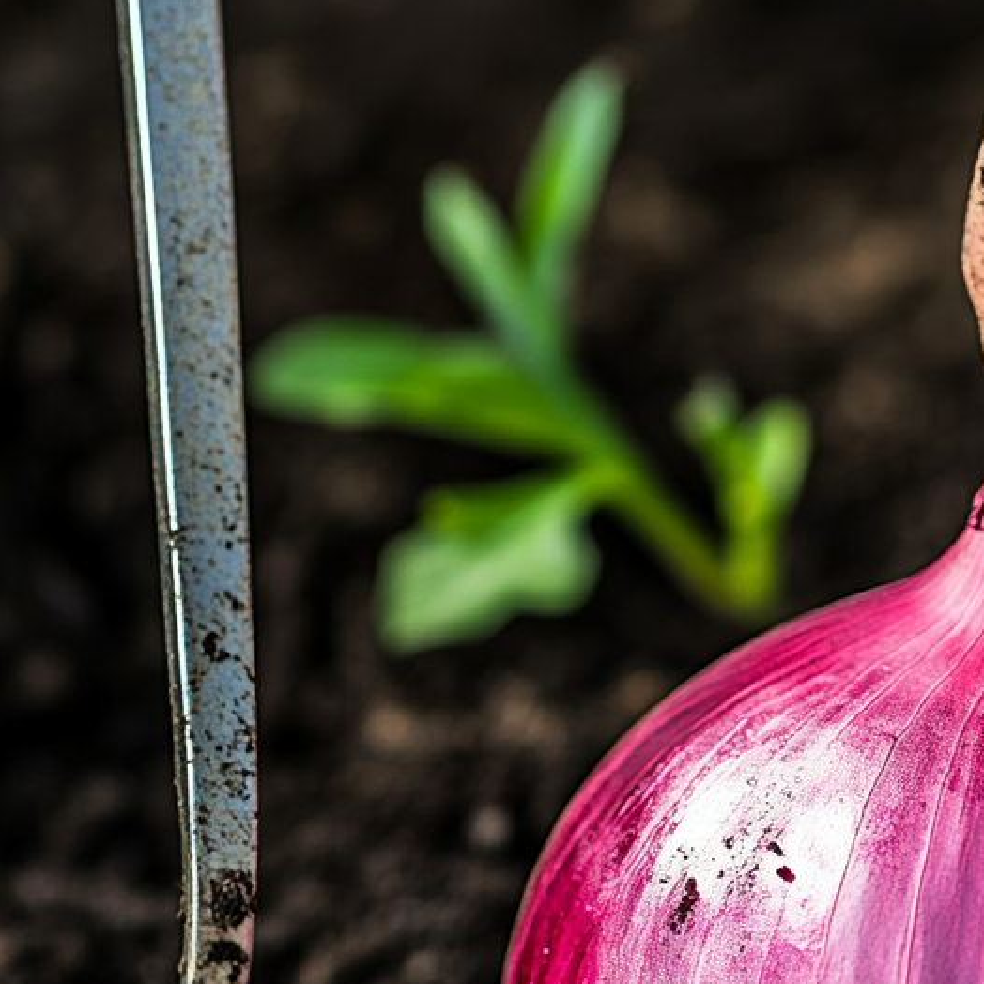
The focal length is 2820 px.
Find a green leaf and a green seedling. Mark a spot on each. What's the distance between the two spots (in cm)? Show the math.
Green leaf: pixel (408, 384), depth ~ 37.5 cm
Green seedling: pixel (539, 415), depth ~ 38.6 cm
Offset across the image ~ 1.7 cm
Depth offset = 38.6 - 37.5 = 1.1 cm
Distance = sqrt(offset across the image**2 + depth offset**2) = sqrt(1.7**2 + 1.1**2) = 2.0 cm
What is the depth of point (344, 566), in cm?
41.3
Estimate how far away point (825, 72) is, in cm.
52.3
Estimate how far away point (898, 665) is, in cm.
23.2
